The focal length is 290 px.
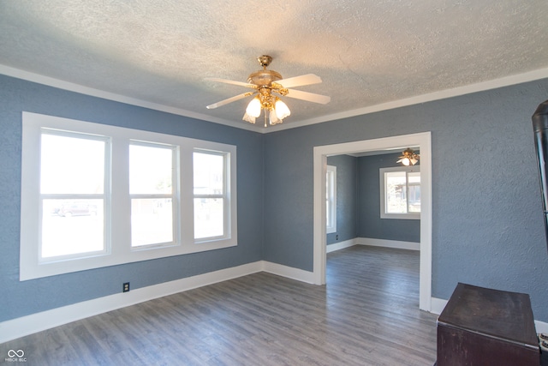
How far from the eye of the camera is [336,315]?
11.0 ft

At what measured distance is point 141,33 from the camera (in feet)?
7.04

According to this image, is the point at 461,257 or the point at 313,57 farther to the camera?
the point at 461,257

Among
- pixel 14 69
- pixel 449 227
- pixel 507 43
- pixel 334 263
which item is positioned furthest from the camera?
pixel 334 263

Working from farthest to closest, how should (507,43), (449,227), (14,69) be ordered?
(449,227)
(14,69)
(507,43)

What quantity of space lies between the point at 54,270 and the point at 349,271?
14.6 ft

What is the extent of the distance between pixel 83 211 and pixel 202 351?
83.3 inches

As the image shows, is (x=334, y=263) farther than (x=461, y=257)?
Yes

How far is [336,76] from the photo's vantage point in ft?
9.77

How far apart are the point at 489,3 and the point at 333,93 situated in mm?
1793

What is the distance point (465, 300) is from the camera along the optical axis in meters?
2.10

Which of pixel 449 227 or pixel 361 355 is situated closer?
pixel 361 355

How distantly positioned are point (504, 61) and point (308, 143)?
8.75 ft

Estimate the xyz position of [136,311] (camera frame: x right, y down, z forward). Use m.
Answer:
(-1.65, 1.54, 3.44)

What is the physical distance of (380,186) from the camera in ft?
26.2

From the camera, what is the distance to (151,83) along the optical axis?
10.4 ft

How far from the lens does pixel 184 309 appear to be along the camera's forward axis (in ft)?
11.5

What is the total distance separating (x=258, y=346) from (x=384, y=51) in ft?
9.45

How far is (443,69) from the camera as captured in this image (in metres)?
2.78

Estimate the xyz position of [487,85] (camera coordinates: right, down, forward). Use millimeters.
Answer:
(2306, -1054, 3098)

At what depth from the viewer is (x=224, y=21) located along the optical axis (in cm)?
201

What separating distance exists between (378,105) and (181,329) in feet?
12.0

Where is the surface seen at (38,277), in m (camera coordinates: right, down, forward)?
(-2.44, 0.98, 2.97)
